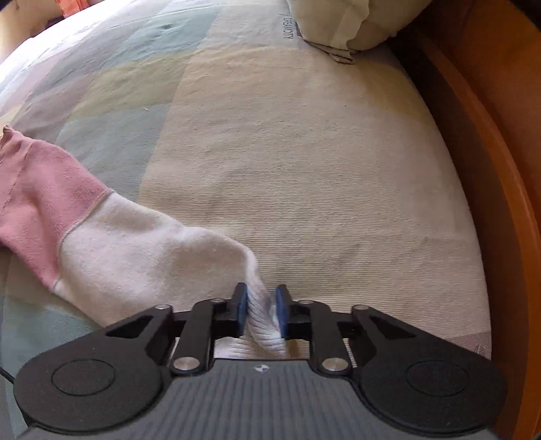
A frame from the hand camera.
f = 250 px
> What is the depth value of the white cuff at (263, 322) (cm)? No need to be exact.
13 centimeters
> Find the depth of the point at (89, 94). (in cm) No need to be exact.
25 centimeters
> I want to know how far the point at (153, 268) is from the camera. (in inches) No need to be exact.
6 inches
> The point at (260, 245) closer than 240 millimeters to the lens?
yes
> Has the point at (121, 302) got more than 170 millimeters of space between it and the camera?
no
